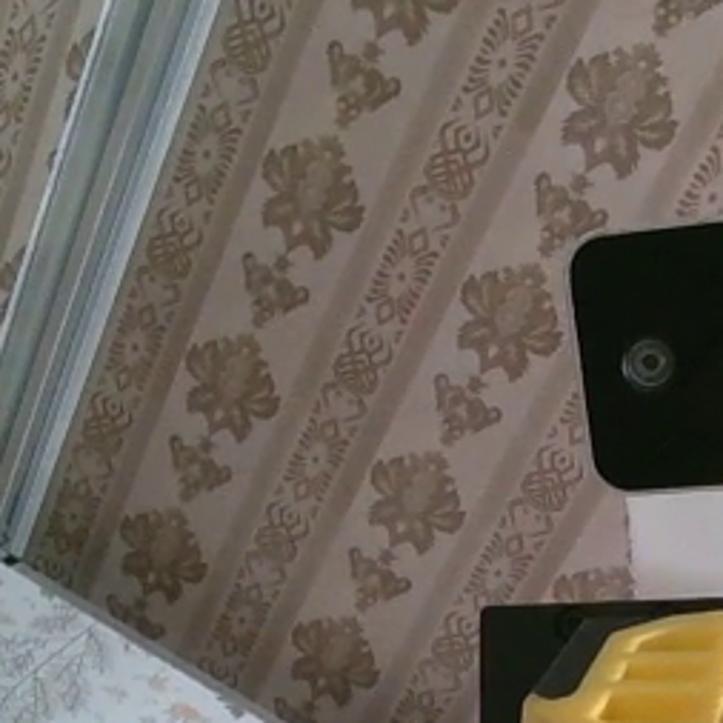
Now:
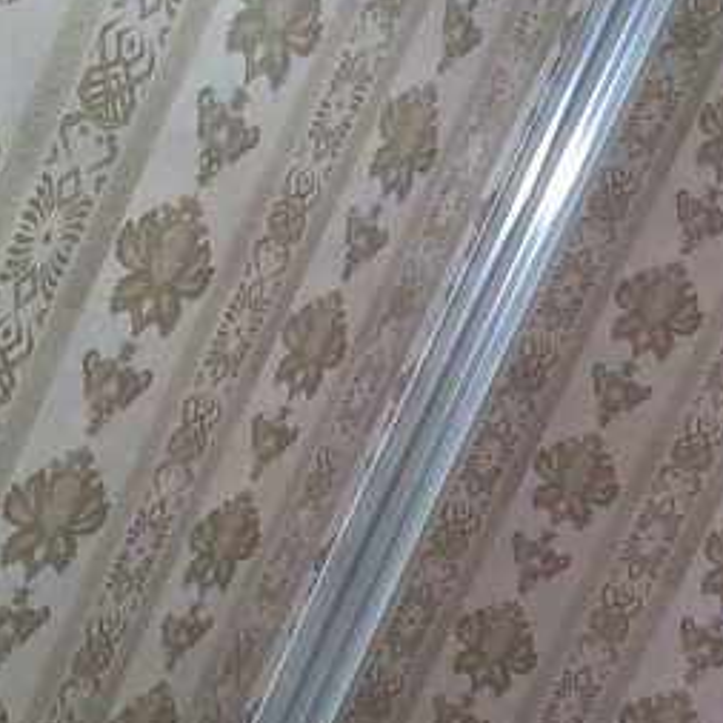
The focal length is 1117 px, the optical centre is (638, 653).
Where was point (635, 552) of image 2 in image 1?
[482, 81]
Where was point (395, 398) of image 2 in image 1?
out of view
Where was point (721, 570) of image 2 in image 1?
[587, 113]
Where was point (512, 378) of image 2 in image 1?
out of view
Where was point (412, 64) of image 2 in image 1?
out of view
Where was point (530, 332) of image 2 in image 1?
out of view
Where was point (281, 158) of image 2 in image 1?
out of view
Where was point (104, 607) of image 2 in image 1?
out of view
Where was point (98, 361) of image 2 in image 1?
out of view
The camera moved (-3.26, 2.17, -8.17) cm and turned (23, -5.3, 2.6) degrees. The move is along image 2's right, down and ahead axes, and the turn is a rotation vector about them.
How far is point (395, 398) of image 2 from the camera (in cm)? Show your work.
Match in image 1: out of view, so can't triangulate
Estimated depth ≈ 79.9 cm
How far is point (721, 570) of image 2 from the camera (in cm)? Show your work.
Match in image 1: (587, 113)
Lens distortion: small
With the camera's turn undone = (587, 113) rotated by (-23, 5.3, -2.6) degrees = (679, 599)
Parallax in x = 679 − 721 = -42 px
Pixels from centre = 679 − 638 = 41 px
Depth = (focal length × move right − pixels from centre × move ahead) / parallax = (1117 × (-3.26) − 41 × (-8.17)) / (-42) = (-3641.42 − (-334.97)) / (-42) = -3306.45 / (-42) = 78.7 cm
